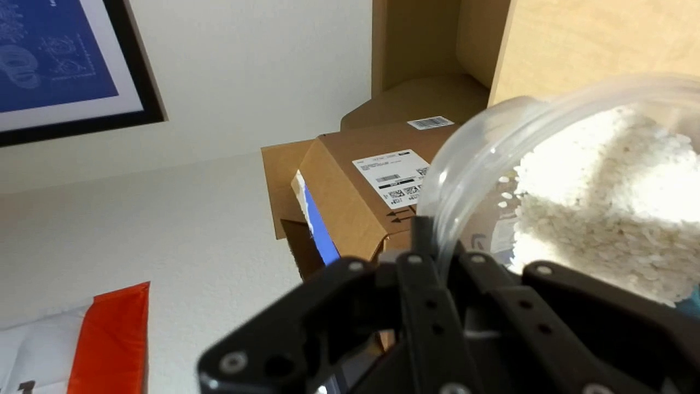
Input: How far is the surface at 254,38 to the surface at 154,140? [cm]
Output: About 43.7 centimeters
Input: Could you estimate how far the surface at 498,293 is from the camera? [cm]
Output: About 10.2 centimeters
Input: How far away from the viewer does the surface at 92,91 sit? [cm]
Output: About 110.6 centimeters
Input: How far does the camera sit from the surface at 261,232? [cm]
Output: About 106.2 centimeters
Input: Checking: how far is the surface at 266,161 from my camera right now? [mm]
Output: About 729 millimeters
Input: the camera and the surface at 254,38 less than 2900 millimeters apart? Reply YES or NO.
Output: YES
